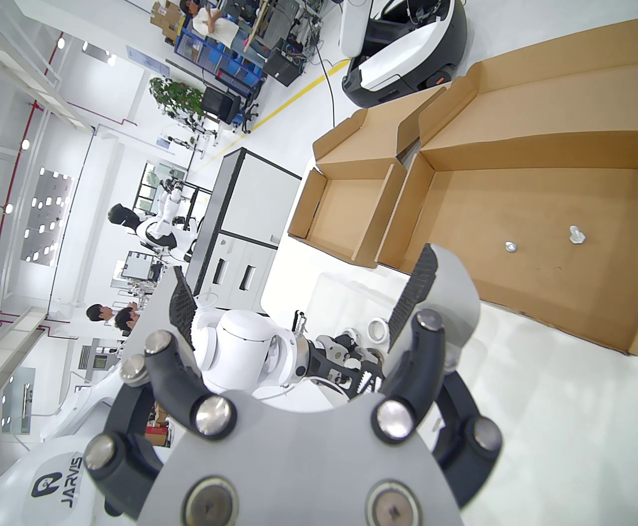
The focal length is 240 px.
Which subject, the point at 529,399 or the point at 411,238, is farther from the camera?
the point at 411,238

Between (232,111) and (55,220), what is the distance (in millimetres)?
4470

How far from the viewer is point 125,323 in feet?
8.390

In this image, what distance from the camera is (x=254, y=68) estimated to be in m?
4.103

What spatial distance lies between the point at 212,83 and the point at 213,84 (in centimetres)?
3.3

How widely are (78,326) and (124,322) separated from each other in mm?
4098

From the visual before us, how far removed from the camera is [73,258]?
4967 millimetres

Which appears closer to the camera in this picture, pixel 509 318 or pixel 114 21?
pixel 509 318

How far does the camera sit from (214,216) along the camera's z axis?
3.445 feet

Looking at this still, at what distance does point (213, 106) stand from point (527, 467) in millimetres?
4448

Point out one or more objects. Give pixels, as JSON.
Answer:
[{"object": "ring", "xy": [378, 329]}]

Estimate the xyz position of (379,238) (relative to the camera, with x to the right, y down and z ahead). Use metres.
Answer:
(0.146, -0.035, 0.486)

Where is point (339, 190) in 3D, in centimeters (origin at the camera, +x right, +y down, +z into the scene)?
(9.2, -19.0, 68.3)

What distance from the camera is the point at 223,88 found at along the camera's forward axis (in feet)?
13.957

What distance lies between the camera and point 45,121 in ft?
14.061

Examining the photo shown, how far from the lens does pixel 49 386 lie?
4517 millimetres

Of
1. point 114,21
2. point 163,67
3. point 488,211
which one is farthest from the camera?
point 163,67

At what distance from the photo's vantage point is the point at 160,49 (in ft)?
12.229
